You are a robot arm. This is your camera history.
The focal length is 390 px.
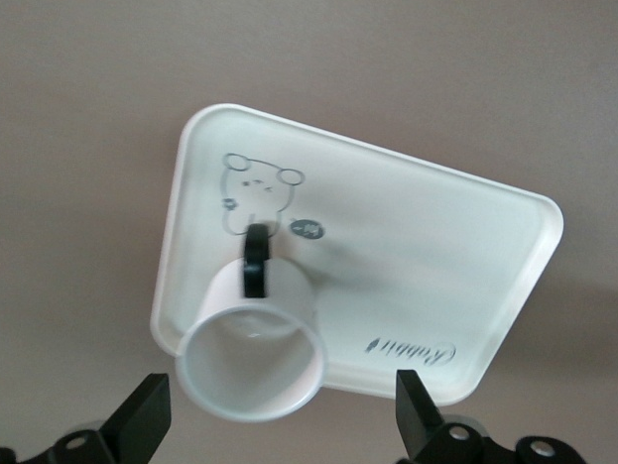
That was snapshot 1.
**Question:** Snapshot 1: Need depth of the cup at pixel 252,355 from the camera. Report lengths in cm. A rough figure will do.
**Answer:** 31cm

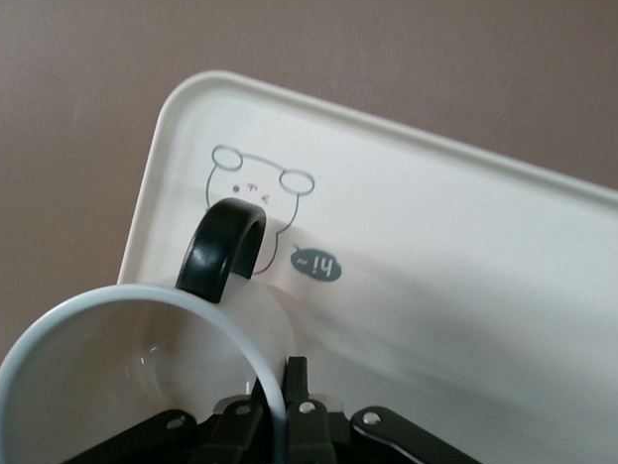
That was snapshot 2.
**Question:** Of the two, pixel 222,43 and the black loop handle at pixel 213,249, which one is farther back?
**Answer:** pixel 222,43

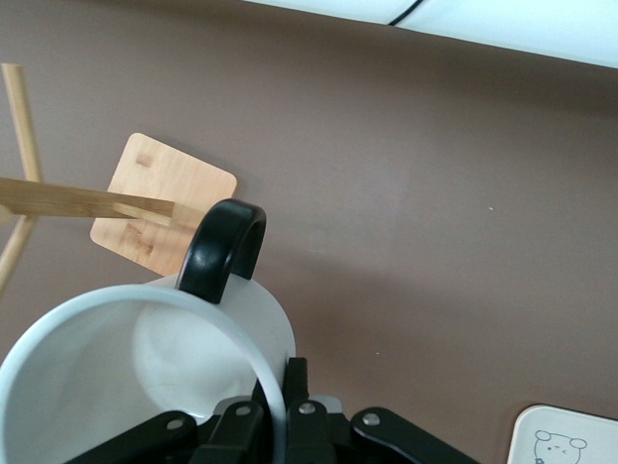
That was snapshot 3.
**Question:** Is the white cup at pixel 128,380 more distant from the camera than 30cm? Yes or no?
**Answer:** no

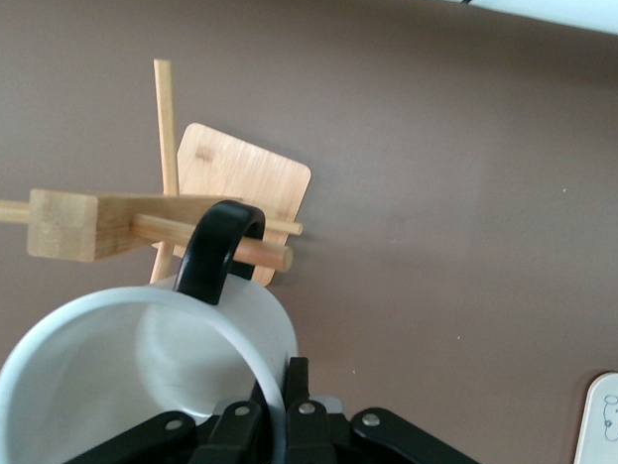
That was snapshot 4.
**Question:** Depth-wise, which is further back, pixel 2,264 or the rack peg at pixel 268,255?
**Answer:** pixel 2,264

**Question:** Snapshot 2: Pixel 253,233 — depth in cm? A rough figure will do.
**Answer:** 17cm

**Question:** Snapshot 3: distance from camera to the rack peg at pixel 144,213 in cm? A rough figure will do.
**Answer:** 37cm

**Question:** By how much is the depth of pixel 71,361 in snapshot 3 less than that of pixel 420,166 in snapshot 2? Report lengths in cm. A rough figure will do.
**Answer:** 5cm

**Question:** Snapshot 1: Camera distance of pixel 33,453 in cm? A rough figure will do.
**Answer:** 37cm

